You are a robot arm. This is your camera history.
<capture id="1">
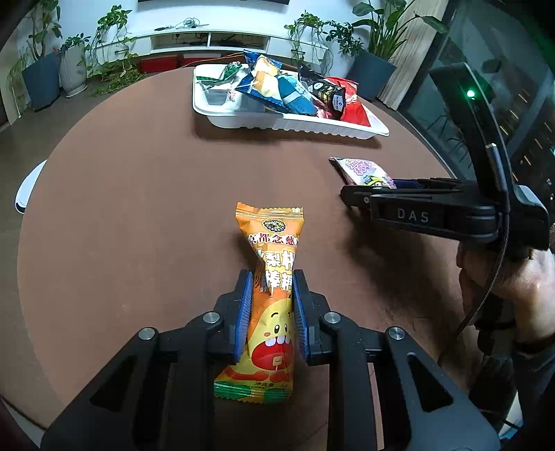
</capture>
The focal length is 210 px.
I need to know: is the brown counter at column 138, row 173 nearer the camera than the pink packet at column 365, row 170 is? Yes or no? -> Yes.
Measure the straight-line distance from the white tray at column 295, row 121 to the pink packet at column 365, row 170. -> Around 9.7 cm.
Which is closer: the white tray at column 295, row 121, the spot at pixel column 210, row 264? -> The spot at pixel column 210, row 264 is in front.
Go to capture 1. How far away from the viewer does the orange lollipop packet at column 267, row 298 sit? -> Roughly 9.9 cm from the viewpoint.
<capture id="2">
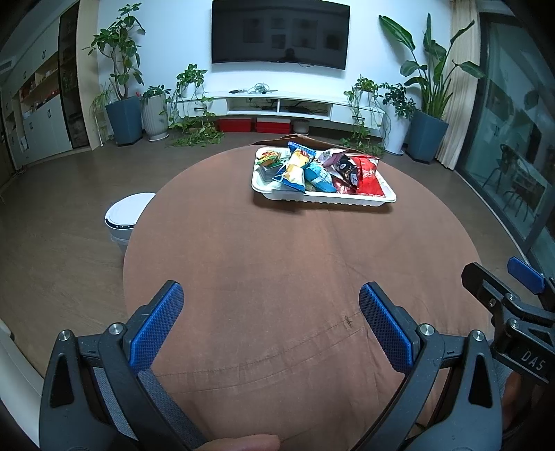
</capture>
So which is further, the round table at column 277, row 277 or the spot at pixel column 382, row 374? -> It would be the round table at column 277, row 277.
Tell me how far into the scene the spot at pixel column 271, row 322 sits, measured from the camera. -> It's 20.6 cm away.
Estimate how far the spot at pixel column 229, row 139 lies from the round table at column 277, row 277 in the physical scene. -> ~182.3 cm
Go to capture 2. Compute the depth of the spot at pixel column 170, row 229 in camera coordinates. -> Depth: 30.2 cm.
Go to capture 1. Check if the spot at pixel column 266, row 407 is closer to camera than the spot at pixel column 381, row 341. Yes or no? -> No.
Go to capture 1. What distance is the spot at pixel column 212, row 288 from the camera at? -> About 13.5 cm from the camera.
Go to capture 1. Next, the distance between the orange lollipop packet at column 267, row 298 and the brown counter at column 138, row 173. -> 16.3 cm
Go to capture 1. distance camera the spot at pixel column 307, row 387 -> Roughly 11.0 cm.
